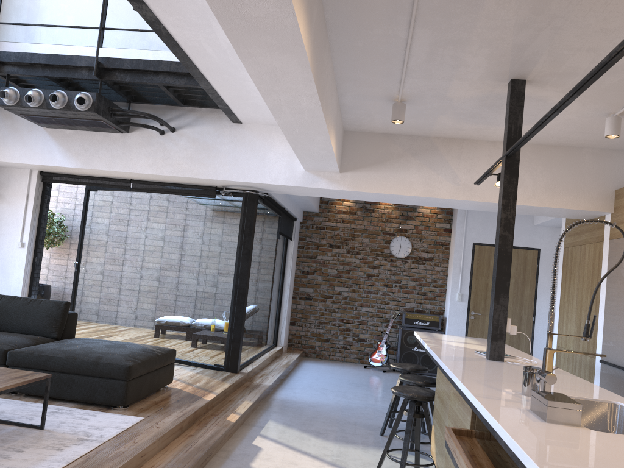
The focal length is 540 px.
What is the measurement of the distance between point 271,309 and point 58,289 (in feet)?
13.7

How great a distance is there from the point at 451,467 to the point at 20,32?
5.31 metres

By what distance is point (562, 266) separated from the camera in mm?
6457

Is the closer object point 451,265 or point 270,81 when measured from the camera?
point 270,81

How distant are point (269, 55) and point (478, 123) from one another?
275 cm

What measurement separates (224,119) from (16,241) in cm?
287

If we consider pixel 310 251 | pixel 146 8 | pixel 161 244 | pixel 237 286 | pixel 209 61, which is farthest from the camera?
pixel 310 251

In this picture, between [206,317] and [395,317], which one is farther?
[395,317]

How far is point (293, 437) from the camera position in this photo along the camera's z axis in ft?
14.8

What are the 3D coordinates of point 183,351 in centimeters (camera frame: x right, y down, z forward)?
(-149, 127, 630)

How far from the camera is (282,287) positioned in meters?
8.61

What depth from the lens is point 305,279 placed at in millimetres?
9072

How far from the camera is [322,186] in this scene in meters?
5.51

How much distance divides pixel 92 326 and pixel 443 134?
4857mm

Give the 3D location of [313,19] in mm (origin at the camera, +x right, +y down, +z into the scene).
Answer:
(8, -1130, 2737)

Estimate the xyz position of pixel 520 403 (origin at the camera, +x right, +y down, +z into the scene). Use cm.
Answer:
(88, 68, 228)

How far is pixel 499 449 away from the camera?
2219mm

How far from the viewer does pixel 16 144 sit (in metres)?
5.91

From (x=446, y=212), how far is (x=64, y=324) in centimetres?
611

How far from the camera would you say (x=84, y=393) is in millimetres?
4093

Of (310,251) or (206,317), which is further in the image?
(310,251)

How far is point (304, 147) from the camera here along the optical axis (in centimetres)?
454

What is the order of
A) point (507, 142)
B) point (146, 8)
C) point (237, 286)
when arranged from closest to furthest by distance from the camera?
point (146, 8), point (507, 142), point (237, 286)
